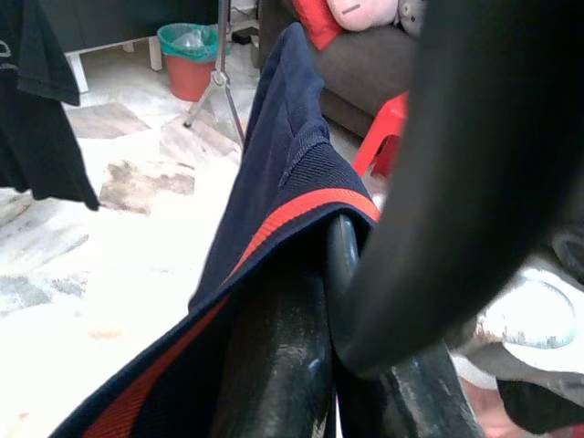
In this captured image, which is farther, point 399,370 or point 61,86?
point 61,86

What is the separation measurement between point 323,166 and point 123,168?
128.1 cm

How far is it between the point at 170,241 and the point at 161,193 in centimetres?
20.0

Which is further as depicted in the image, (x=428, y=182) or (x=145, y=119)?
(x=145, y=119)

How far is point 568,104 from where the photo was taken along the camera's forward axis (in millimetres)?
50

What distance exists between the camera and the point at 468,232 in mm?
55

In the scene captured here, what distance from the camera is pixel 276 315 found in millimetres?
66

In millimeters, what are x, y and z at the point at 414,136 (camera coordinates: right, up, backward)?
(19, 13, -59)

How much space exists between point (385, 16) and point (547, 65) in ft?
4.993

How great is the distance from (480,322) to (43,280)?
1.027m

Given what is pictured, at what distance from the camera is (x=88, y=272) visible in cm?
95.3

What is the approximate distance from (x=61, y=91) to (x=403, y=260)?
83.1 cm

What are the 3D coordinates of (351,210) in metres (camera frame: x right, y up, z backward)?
(0.011, 0.001, -0.074)

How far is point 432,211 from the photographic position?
0.056 meters

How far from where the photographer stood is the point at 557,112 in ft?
0.164

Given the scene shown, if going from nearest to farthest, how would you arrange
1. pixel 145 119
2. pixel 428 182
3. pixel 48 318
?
pixel 428 182
pixel 48 318
pixel 145 119

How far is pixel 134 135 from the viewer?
1.358 m

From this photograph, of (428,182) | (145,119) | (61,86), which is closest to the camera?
(428,182)

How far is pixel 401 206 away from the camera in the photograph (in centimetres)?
6.1

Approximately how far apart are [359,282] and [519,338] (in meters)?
0.194

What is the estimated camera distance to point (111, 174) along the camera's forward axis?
1.200m

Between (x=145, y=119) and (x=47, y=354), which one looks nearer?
(x=47, y=354)

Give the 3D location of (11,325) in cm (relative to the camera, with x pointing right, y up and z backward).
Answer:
(-65.0, -24.9, -83.3)
